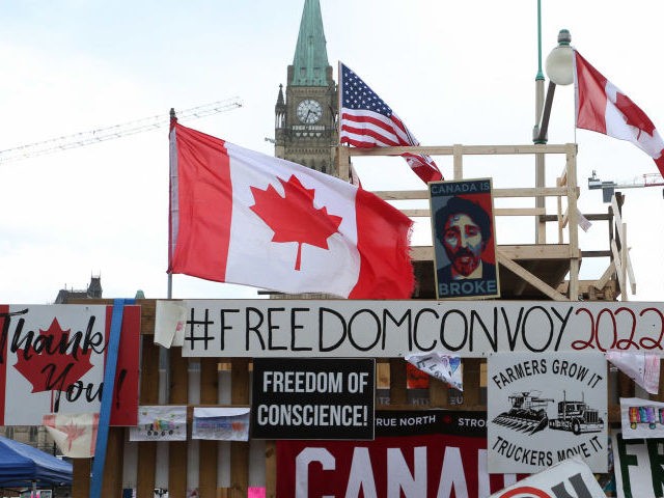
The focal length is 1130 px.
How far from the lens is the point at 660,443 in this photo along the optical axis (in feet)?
35.1

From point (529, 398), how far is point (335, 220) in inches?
107

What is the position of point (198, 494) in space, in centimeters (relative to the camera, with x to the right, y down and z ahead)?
(-126, 233, 1067)

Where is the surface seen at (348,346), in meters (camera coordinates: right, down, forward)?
(0.15, 0.92, 10.62)

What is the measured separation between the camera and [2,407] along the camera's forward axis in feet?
35.0

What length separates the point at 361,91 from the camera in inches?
600

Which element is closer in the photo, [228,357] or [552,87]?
[228,357]

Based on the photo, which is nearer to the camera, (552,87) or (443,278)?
(443,278)

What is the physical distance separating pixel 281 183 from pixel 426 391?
8.55 feet

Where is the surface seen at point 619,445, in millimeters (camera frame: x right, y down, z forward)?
(2735, 1867, 10688)

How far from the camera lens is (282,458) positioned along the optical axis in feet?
34.9

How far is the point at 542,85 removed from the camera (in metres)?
19.0

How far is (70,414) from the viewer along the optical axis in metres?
10.6

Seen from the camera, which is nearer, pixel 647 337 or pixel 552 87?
pixel 647 337

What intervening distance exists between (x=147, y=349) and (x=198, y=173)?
185 centimetres

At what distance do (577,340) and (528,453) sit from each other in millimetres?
1154

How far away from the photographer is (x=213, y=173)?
11.4 meters

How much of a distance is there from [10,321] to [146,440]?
174 cm

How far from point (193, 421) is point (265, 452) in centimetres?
78

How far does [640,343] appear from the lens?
34.7 ft

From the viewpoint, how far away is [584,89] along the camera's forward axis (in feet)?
43.3
